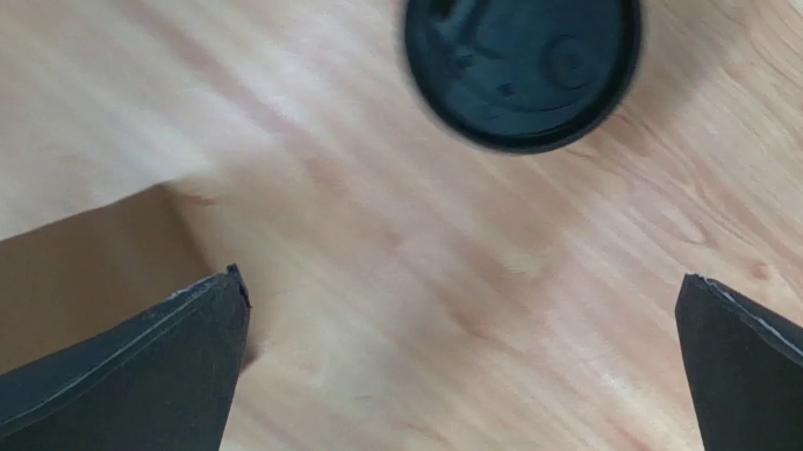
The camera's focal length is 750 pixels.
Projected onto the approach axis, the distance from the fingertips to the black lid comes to 13.2 centimeters.
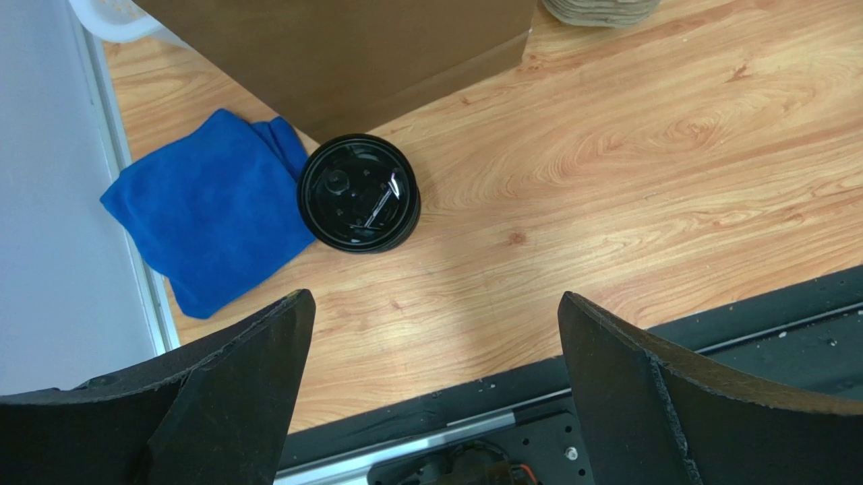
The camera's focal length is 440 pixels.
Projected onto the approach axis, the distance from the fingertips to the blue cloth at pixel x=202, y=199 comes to 20.5 centimeters.
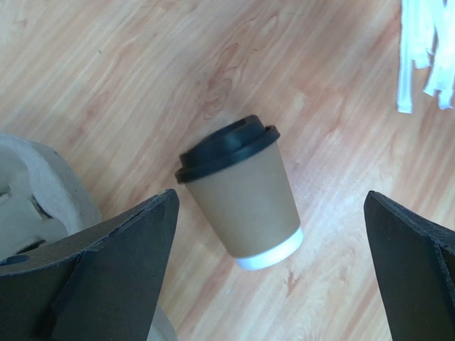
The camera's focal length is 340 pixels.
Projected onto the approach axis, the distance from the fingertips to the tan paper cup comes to 6.0 centimeters.
